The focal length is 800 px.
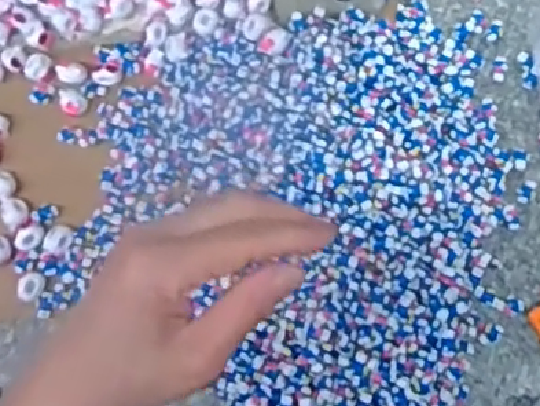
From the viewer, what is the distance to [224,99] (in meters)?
0.717

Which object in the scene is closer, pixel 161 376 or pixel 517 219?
pixel 161 376

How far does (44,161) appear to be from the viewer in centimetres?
75.1

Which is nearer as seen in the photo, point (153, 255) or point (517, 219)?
point (153, 255)

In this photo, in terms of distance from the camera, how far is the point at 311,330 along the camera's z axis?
2.204 feet

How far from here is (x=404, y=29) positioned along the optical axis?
2.427 ft

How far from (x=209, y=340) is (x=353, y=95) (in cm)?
38.4

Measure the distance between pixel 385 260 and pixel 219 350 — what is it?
35.3 cm

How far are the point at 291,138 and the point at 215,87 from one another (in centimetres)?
9.0

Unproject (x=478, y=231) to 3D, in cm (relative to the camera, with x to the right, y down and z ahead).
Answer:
(18.4, 2.5, 69.0)

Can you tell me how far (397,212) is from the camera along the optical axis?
2.210 ft

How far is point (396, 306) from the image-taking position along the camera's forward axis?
670 millimetres

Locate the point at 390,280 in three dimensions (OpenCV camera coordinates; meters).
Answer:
(0.103, 0.064, 0.674)

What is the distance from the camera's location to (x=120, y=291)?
0.335 metres

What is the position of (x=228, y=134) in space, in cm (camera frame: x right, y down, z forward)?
(-3.6, -6.2, 71.2)

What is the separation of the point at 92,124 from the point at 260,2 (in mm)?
192

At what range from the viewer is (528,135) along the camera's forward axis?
720mm

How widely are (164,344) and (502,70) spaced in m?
0.511

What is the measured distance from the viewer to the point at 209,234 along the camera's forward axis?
34.1 cm

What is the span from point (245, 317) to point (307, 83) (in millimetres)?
379
